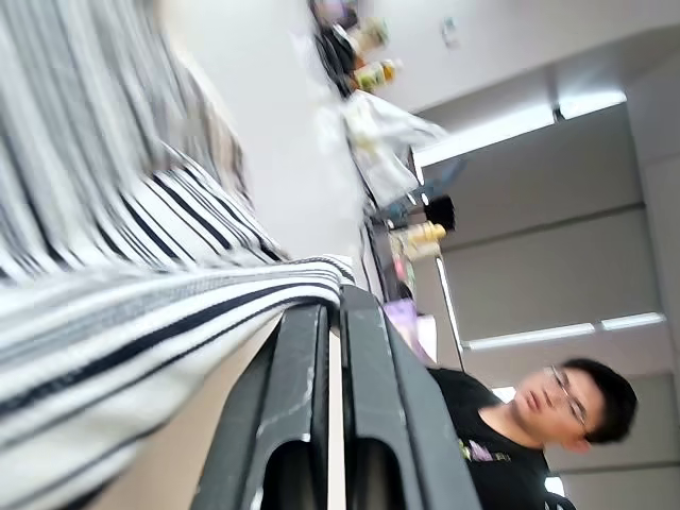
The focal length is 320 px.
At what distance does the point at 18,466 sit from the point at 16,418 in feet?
0.03

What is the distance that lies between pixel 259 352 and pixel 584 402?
95.8 cm

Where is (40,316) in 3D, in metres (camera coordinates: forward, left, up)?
(0.081, 0.075, -0.010)

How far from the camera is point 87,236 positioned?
0.360ft

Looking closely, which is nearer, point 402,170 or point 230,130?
point 230,130

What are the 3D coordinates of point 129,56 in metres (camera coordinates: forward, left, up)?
(0.141, 0.092, 0.096)

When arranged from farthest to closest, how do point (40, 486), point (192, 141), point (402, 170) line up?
1. point (402, 170)
2. point (192, 141)
3. point (40, 486)

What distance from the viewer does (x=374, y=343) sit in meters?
0.07

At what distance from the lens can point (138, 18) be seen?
149mm

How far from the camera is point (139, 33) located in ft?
0.49

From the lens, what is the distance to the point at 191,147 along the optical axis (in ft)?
0.54

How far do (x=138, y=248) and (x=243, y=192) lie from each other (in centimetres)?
9.0

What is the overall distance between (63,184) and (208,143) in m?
0.08

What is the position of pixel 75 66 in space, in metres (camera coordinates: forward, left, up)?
(0.119, 0.098, 0.078)

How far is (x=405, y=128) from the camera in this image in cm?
70.8

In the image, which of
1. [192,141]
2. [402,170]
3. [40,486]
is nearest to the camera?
[40,486]

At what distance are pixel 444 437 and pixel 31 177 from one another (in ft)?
0.43

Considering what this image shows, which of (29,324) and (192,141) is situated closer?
(29,324)

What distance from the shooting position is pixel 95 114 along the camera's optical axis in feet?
0.40

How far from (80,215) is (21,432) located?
0.07 meters

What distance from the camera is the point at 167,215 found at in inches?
5.49

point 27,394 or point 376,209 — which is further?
point 376,209

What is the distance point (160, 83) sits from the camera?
155 mm
